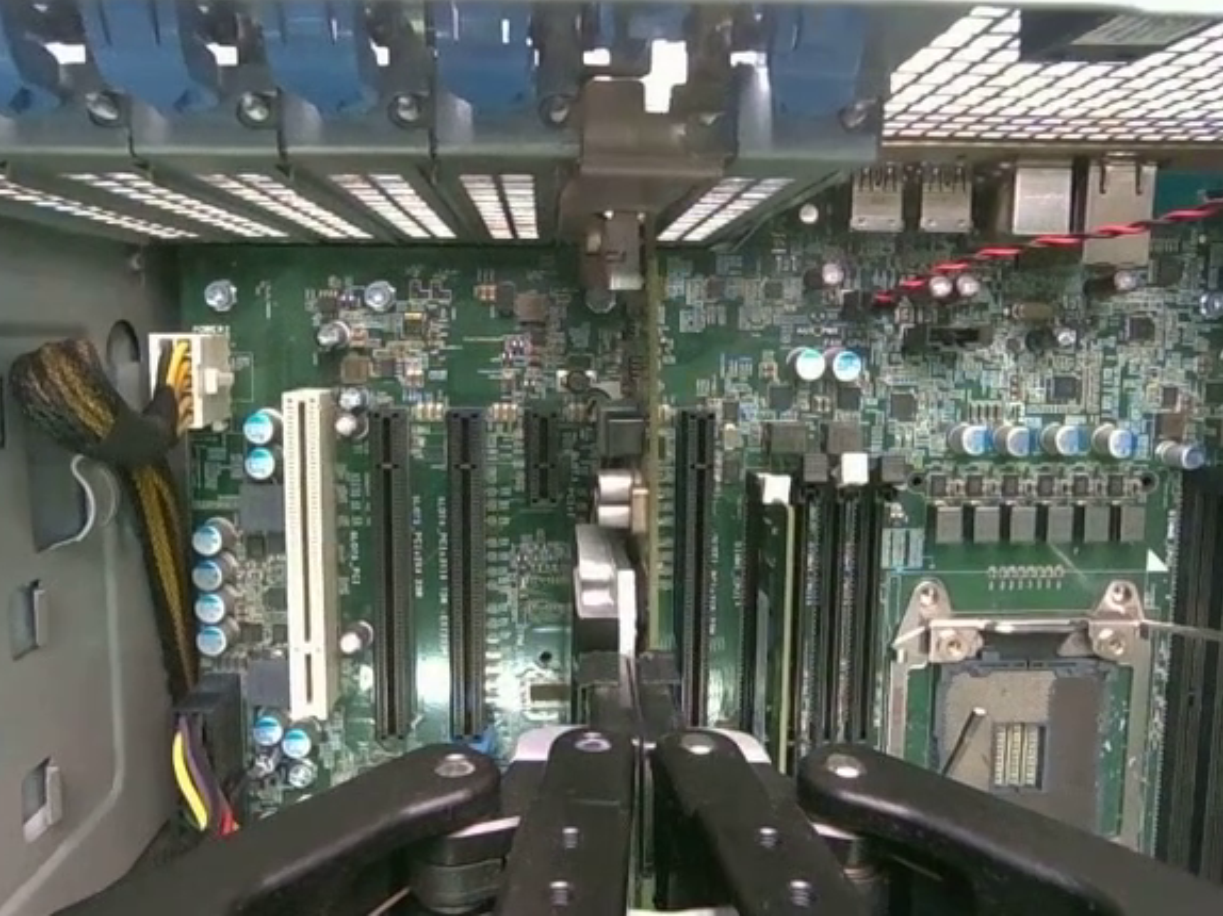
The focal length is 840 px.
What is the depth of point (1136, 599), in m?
0.24
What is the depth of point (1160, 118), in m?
0.17
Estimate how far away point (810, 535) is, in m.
0.23
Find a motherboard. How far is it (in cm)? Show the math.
Location: (904, 473)
Edges: (191, 489), (1179, 526)
Apparent span = sqrt((1179 - 191)**2 + (526 - 489)**2) = 989 px
Actual span ~ 27.6 cm
Depth = focal length * actual span / apparent span = 840 * 27.6 / 989 = 23.4 cm
